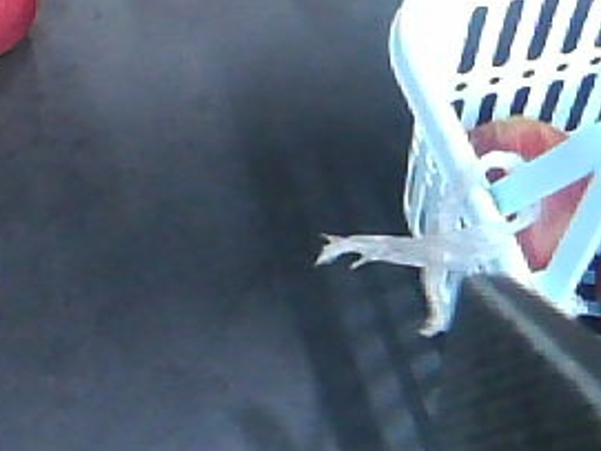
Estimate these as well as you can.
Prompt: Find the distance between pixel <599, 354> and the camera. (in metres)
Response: About 0.106 m.

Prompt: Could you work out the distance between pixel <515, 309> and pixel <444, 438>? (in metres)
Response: That's roughly 0.023 m.

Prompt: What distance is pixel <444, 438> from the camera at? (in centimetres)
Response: Its depth is about 13.0 cm.

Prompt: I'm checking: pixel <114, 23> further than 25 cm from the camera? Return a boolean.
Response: true

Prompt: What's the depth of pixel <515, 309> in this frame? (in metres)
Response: Depth: 0.113 m.

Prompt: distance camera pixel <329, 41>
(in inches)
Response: About 24.7 in from the camera.

